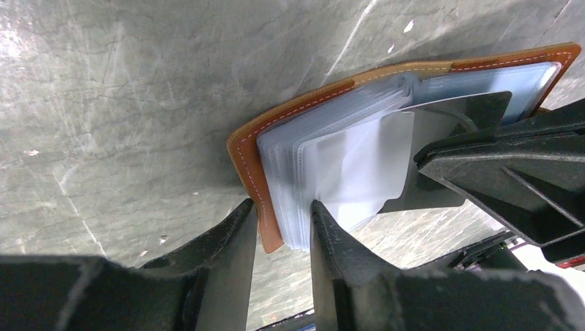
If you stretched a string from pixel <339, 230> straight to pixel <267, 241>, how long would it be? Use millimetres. 83
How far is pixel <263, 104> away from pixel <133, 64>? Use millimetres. 46
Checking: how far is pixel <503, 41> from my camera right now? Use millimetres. 156
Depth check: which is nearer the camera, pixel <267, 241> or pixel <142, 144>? pixel <142, 144>
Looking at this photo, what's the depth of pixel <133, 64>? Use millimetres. 91
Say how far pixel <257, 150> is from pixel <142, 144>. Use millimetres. 41
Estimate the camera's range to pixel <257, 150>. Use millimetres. 125
